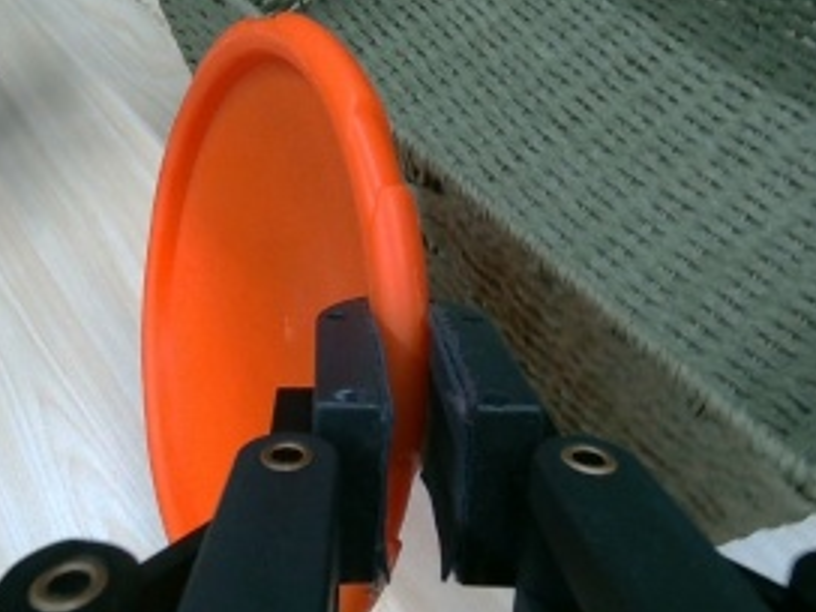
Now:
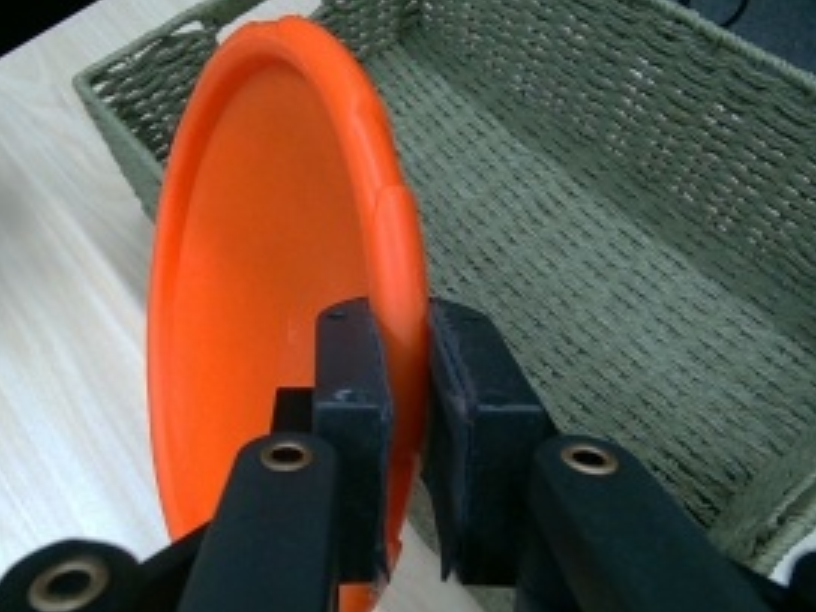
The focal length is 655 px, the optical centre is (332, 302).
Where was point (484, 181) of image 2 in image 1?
[566, 41]
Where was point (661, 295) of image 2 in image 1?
[778, 147]
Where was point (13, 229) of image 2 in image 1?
[57, 109]
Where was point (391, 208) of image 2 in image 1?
moved
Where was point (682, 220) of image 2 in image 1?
[800, 70]
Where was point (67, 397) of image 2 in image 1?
[113, 268]
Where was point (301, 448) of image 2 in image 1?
on the gripper
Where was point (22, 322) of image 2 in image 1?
[66, 197]
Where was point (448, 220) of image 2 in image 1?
[527, 80]
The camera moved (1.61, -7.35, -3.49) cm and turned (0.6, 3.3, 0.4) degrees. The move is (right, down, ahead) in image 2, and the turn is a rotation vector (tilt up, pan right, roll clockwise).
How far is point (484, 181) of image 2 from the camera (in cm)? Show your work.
Match in image 1: (566, 41)
Lens distortion: small
Without the rotation = (566, 41) rotated by (-0.6, -3.3, -0.4) degrees = (522, 52)
Shift in y = 52 - 181 = -129 px
Pixels from centre = 52 - 302 = -250 px
Depth = (focal length * move down - pixels from centre * move ahead) / shift = (655 * (-7.35) - (-250) * (-3.49)) / (-129) = (-4814.25 - 872.5) / (-129) = -5686.75 / (-129) = 44.1 cm
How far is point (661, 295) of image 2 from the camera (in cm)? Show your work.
Match in image 1: (778, 147)
Lens distortion: small
Without the rotation = (778, 147) rotated by (-0.6, -3.3, -0.4) degrees = (723, 157)
Shift in y = 157 - 295 = -138 px
Pixels from centre = 157 - 302 = -145 px
Depth = (focal length * move down - pixels from centre * move ahead) / shift = (655 * (-7.35) - (-145) * (-3.49)) / (-138) = (-4814.25 - 506.05) / (-138) = -5320.3 / (-138) = 38.6 cm
